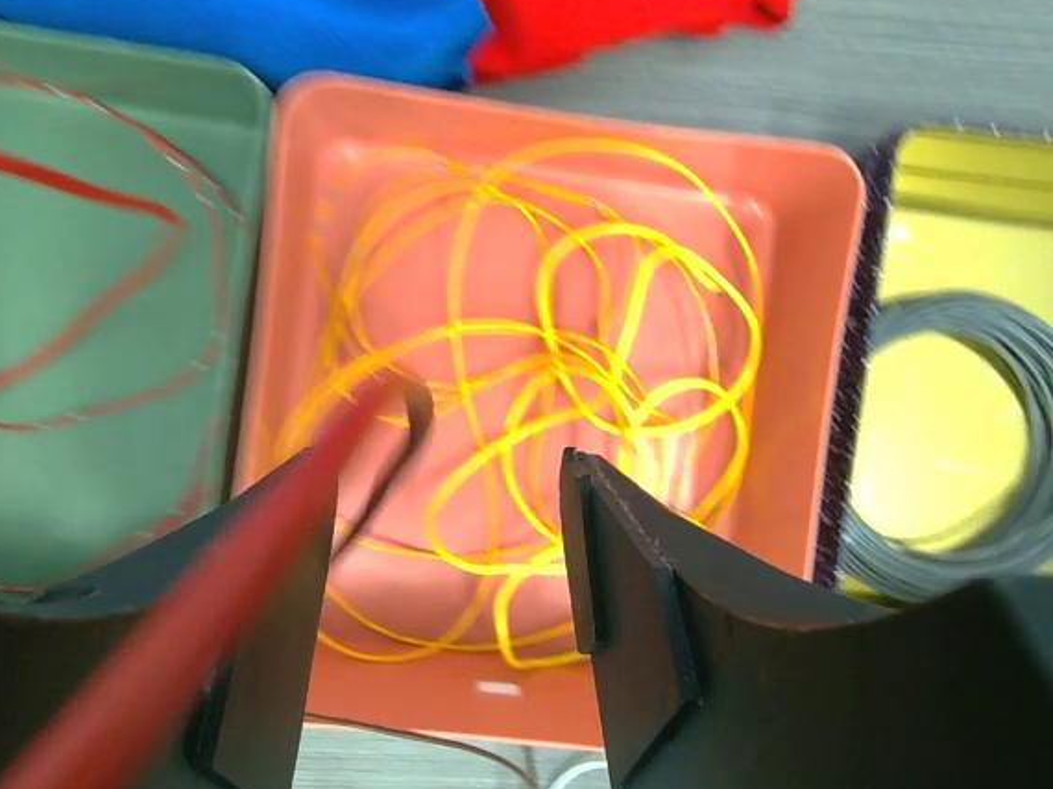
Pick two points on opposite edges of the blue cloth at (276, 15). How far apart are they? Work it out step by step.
True span: about 15.0 cm
Endpoints: (2, 15), (484, 15)
Span in the image = 484 - 2 = 482 px
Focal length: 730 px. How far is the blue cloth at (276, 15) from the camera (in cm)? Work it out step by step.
Distance from the camera = focal length * true span / span in the image = 730 * 15.0 / 482 = 22.7 cm
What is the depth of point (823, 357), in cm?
23.2
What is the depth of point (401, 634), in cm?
28.1
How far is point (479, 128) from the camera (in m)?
0.237
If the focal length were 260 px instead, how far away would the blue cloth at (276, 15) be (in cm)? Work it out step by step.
Distance from the camera = focal length * true span / span in the image = 260 * 15.0 / 482 = 8.1 cm
